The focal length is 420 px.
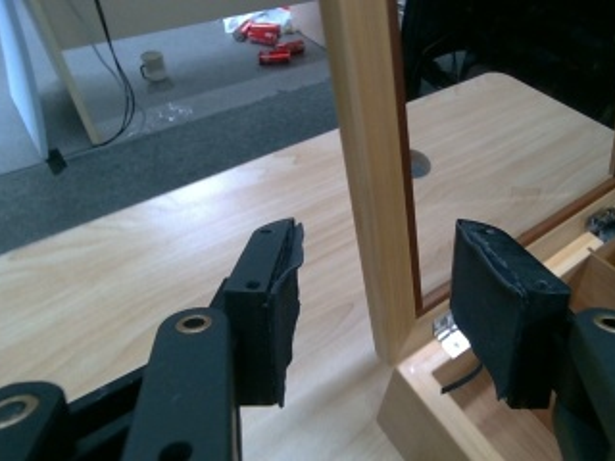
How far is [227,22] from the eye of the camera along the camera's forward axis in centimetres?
228.2

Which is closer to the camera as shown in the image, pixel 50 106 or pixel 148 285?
pixel 148 285

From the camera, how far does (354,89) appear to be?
0.140 meters

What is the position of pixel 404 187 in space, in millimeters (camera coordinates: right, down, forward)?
(39, -17, 163)

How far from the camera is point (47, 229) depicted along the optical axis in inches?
49.36

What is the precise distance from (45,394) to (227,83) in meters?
1.922

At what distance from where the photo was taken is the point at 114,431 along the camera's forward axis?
0.207 ft

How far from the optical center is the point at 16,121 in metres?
1.621

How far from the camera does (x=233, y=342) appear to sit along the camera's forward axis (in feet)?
0.244

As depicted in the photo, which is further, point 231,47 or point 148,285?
point 231,47

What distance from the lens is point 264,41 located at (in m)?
2.108

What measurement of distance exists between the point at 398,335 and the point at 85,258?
25.7cm

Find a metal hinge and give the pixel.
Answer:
[450,335]

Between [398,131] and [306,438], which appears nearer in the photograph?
[398,131]

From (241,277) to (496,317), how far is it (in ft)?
0.161

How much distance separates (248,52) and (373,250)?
2092 mm

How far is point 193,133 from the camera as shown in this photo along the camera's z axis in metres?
1.579

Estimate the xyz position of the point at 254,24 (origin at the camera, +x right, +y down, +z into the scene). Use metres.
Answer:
(-0.270, -1.074, 2.188)
